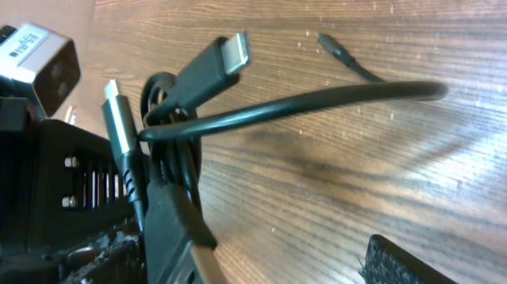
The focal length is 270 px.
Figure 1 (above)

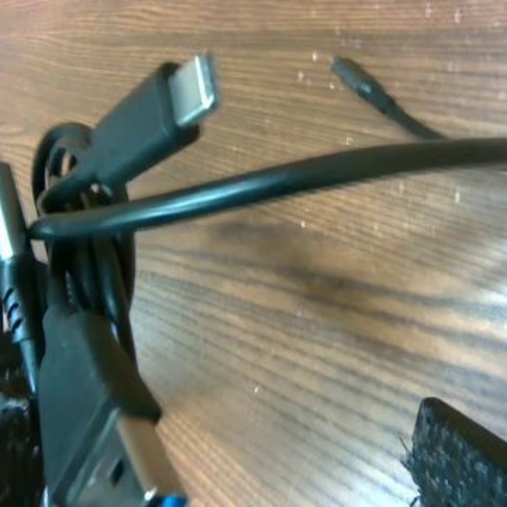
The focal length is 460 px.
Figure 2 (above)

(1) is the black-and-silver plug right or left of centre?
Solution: left
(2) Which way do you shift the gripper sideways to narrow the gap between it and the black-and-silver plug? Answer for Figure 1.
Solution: left
